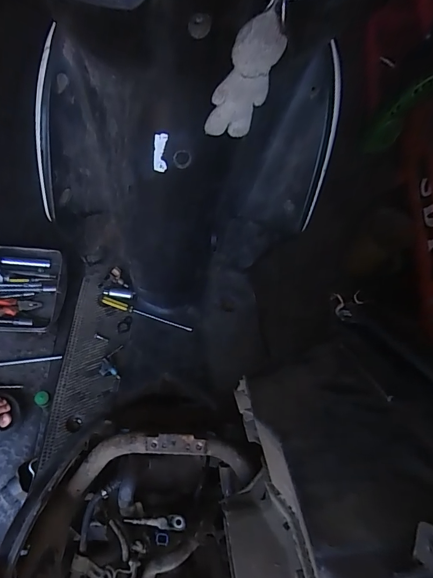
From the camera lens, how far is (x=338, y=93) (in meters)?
0.567

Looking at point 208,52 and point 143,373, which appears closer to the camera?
point 208,52

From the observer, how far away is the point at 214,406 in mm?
664

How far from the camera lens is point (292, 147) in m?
0.579

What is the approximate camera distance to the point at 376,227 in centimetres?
106.7

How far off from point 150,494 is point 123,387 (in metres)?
0.236

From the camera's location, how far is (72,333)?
70.7 cm

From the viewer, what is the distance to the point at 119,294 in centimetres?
75.2

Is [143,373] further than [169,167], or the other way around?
[143,373]

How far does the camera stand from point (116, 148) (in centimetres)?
53.3

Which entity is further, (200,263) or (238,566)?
(200,263)

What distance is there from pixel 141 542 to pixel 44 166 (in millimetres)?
503

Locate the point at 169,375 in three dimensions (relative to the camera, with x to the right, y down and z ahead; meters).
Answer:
(-0.094, 0.164, 0.692)

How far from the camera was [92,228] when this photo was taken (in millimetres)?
657

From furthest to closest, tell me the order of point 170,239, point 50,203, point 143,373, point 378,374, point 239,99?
point 143,373, point 170,239, point 50,203, point 239,99, point 378,374

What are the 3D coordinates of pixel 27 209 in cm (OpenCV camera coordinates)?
(-54.5, -22.4, 103.5)

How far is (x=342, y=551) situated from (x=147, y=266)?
551 mm

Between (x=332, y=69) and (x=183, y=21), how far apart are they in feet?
0.753

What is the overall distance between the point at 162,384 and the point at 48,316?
457mm

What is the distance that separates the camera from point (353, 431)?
28.3 centimetres

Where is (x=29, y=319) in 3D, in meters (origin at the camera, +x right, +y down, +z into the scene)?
(-0.491, 0.082, 0.916)

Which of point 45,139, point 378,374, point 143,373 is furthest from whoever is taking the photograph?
point 143,373

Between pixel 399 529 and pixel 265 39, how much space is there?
361 mm
